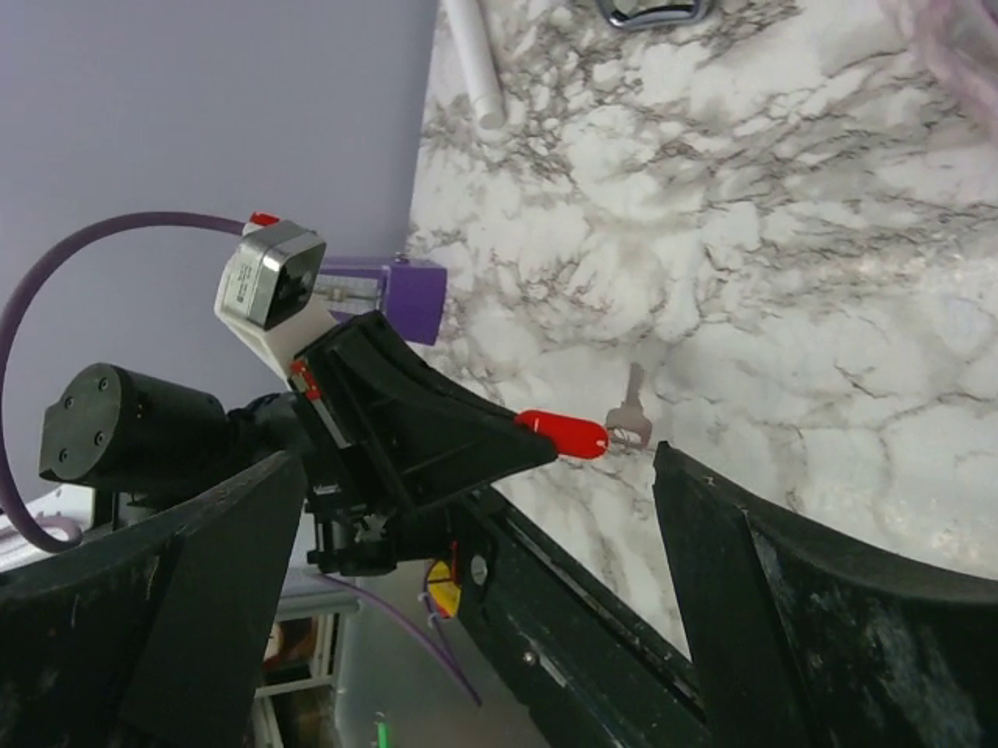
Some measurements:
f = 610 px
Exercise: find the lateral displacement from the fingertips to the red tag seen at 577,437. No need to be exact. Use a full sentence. Measured left/right from the fingertips, the red tag seen at 577,437 sits 44 mm right.
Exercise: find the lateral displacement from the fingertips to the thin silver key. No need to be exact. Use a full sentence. Measured left/right from the fingertips, the thin silver key sits 96 mm right.
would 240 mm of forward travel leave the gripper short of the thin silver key no
